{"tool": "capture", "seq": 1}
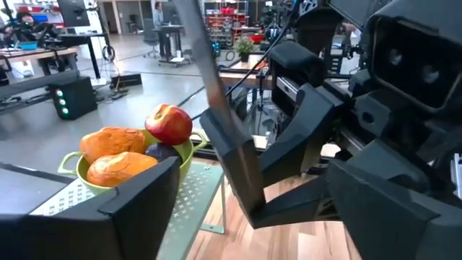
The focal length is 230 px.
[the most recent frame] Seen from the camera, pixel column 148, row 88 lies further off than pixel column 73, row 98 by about 1.33 metres.
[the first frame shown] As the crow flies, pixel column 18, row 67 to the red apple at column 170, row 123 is 3.83 metres.
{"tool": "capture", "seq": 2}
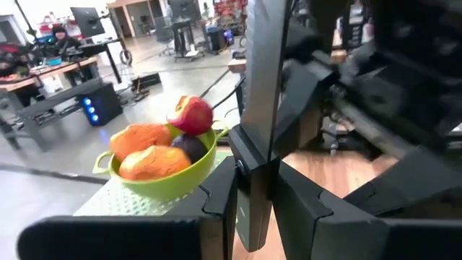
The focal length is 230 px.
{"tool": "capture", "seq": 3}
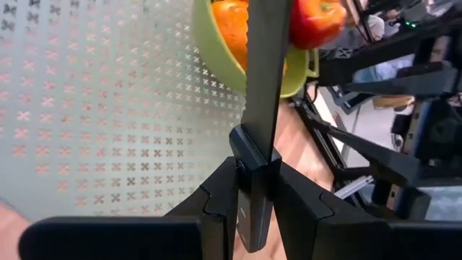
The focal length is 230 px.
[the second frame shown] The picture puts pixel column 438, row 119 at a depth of 0.11 metres.
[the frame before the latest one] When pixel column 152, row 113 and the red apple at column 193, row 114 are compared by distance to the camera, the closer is the red apple at column 193, row 114.
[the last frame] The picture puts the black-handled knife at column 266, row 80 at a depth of 0.08 metres.
